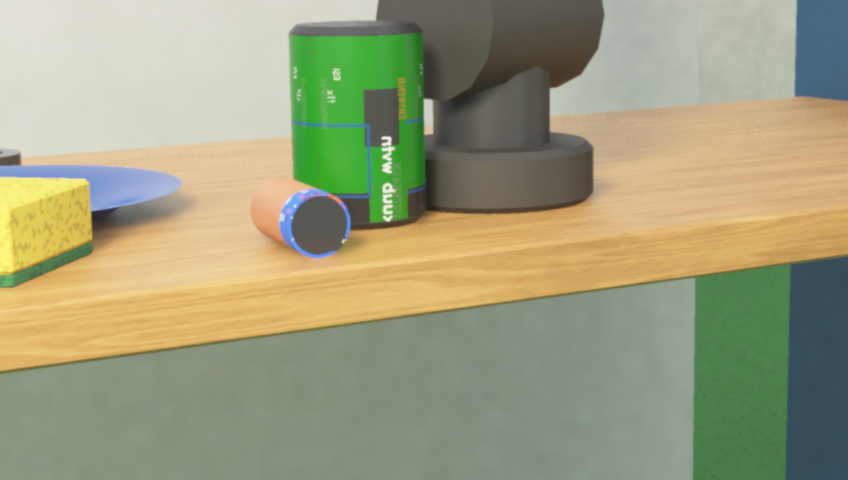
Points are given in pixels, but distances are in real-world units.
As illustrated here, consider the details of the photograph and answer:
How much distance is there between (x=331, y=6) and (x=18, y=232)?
807 millimetres

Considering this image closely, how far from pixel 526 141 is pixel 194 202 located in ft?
0.678

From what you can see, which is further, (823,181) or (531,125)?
(823,181)

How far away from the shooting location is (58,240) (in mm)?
795

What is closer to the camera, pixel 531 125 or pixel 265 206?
pixel 265 206

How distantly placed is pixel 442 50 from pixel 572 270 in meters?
0.161

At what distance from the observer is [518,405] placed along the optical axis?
1.695 meters

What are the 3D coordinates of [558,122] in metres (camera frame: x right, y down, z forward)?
(0.114, -0.100, 1.384)

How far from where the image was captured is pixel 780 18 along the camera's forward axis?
408.4 centimetres

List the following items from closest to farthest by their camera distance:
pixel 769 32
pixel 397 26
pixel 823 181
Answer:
pixel 397 26
pixel 823 181
pixel 769 32

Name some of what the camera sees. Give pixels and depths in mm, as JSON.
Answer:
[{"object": "can", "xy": [360, 117], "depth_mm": 872}]

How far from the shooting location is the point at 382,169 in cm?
88.0

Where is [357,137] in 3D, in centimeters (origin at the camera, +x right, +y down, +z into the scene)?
(-3.6, -5.5, 87.4)

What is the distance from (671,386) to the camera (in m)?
1.787

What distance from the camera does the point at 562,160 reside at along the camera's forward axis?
936mm

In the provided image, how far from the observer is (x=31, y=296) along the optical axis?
0.735 meters

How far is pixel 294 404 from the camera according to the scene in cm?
157.2

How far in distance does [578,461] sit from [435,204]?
860mm
